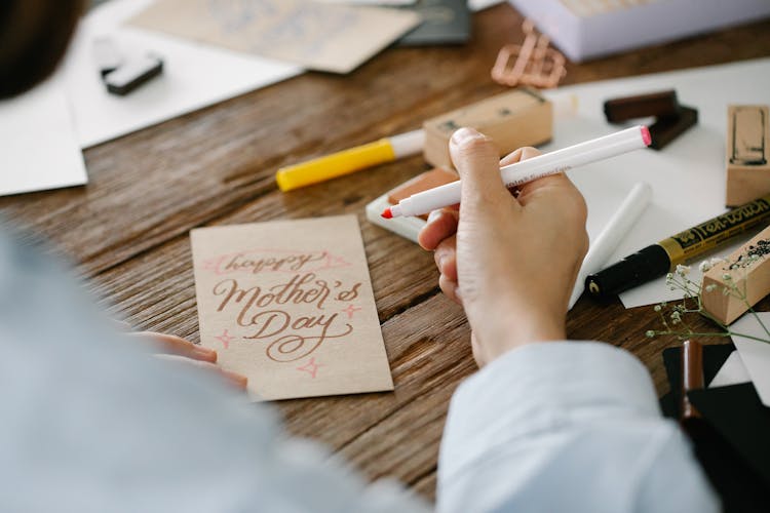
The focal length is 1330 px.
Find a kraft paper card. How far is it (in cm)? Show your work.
Position in the image: (291, 306)
Edges: (194, 230), (391, 388)
Size in pixels = √((391 − 194)² + (388 − 230)²) = 253 px
Actual size ≈ 12.3 cm
Depth = focal length × actual size / size in pixels = 1330 × 12.3 / 253 = 64.7 cm
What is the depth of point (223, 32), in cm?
89.2
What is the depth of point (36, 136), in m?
0.792
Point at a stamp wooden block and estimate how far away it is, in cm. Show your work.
Position in the image: (494, 123)
Edges: (425, 140), (552, 110)
Size in pixels = √((552 − 425)² + (140 − 110)²) = 130 px
Actual size ≈ 7.2 cm
Depth = focal length × actual size / size in pixels = 1330 × 7.2 / 130 = 73.7 cm
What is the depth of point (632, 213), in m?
0.682
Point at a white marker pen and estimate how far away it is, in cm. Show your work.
Position in the image: (530, 170)
Edges: (382, 213), (649, 133)
Size in pixels = √((649 − 382)² + (213 − 133)²) = 279 px
Actual size ≈ 13.0 cm
Depth = focal length × actual size / size in pixels = 1330 × 13.0 / 279 = 62.0 cm
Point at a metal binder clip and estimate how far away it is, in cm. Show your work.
Position in the image: (529, 62)
Edges: (492, 68), (564, 58)
Size in pixels = √((564 − 492)² + (68 − 58)²) = 73 px
Actual size ≈ 4.6 cm
Depth = focal length × actual size / size in pixels = 1330 × 4.6 / 73 = 83.8 cm
